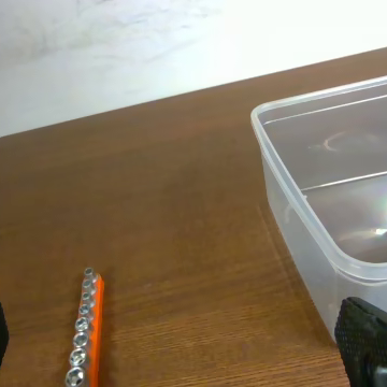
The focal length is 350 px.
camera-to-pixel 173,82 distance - 606 millimeters.
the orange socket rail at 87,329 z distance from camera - 264 millimeters.
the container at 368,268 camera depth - 171 millimeters.
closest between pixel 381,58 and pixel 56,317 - Pixel 56,317.
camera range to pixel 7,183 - 485 millimeters.
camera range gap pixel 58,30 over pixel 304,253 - 297 millimeters.
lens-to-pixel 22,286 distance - 325 millimeters.
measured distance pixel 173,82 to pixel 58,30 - 201 millimeters.
